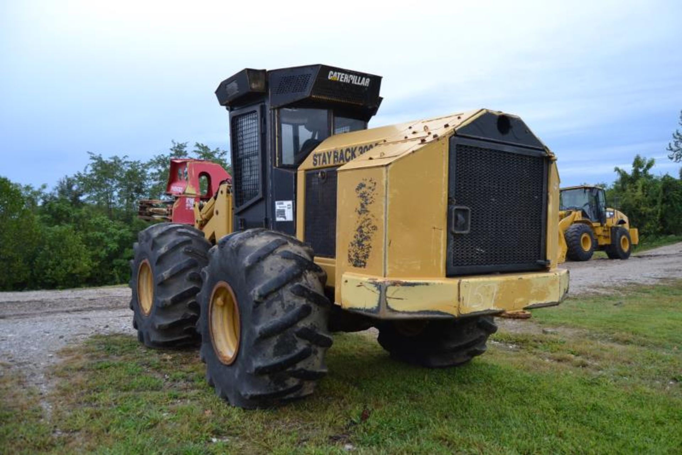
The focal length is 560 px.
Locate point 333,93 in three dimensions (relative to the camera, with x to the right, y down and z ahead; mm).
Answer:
(-70, -1220, 5102)

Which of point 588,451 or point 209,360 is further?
point 209,360

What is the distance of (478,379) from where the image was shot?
496cm

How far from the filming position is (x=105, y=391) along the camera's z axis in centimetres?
442

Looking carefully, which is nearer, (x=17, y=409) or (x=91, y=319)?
(x=17, y=409)

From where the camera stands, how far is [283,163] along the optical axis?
5.21 meters

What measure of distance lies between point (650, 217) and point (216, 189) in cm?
3135

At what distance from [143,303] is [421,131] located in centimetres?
406

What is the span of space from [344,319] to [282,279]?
40.0 inches

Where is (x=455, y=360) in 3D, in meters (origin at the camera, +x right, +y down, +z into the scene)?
(1.08, 1.25, 5.27)

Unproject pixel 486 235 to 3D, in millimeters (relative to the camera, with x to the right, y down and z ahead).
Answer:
(1085, 58, 4176)

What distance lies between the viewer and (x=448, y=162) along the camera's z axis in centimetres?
389

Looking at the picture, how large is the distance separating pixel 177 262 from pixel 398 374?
243 cm

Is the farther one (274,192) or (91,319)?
(91,319)

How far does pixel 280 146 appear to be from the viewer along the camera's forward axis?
17.1ft

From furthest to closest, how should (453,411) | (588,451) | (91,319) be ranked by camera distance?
(91,319) → (453,411) → (588,451)

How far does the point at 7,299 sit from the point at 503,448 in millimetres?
11331

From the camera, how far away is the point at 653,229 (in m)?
32.4

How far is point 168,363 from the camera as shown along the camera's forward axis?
5.42 meters

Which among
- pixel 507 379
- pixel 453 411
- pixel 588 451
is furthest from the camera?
pixel 507 379

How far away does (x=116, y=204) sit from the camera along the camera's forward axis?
135 feet

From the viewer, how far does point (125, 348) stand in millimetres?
6066

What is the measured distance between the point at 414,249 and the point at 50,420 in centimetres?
277
